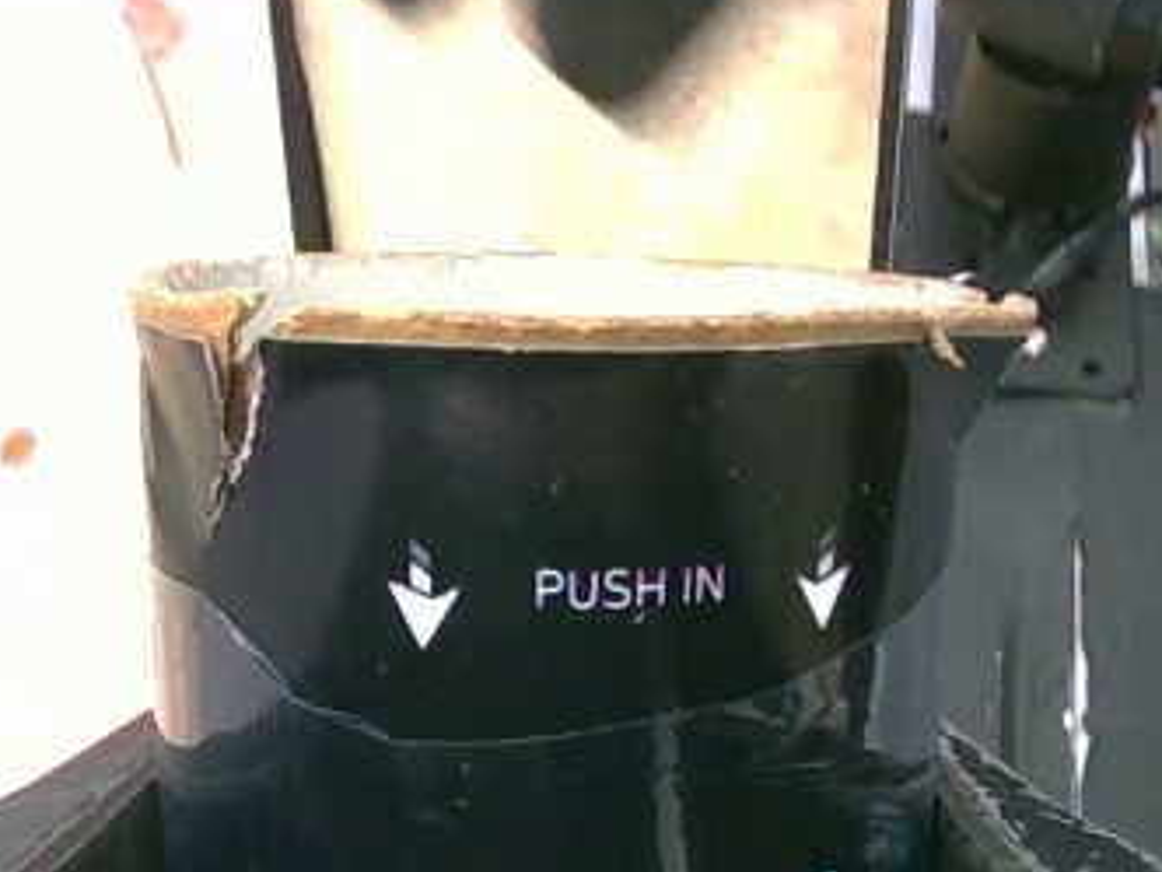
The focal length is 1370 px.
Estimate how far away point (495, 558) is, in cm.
8.0
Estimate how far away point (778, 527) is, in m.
0.083
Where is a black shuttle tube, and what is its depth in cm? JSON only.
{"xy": [547, 551], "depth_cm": 8.0}
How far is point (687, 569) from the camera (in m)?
0.082
